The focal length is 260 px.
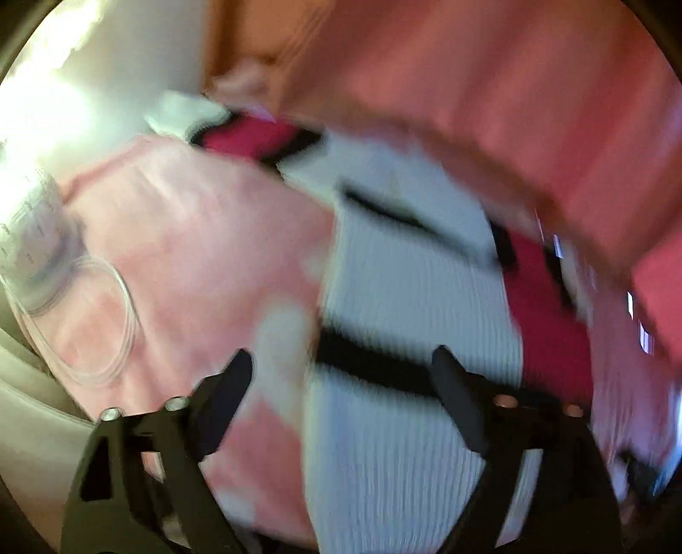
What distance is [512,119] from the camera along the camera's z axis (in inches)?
13.53

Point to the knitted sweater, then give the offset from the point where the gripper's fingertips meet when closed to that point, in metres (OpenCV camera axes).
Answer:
(408, 298), offset (0.066, -0.015, 0.116)

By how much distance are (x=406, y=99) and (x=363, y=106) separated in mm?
78

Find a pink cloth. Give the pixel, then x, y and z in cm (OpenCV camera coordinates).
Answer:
[192,255], at (-13.9, -2.1, 21.9)

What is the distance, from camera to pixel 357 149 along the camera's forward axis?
388mm

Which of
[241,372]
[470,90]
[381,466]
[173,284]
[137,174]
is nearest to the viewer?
[241,372]

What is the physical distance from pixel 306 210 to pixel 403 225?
0.116m

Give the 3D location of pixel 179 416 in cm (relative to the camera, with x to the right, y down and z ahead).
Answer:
(-4.9, 4.2, 6.1)

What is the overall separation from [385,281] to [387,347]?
0.068 metres

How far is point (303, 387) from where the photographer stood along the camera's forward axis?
0.619 ft

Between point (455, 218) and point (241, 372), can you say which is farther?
point (455, 218)

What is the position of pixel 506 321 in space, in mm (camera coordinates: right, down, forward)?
(195, 52, 262)

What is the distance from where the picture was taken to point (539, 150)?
36.2 cm

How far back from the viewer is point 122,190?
0.764ft

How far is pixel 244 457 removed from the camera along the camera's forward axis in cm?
15.1

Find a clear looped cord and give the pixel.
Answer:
(130, 323)

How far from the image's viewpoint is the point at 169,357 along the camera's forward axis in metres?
0.171

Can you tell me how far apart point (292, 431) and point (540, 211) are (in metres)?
0.632

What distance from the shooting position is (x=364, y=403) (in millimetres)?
181

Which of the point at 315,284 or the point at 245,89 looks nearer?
the point at 315,284
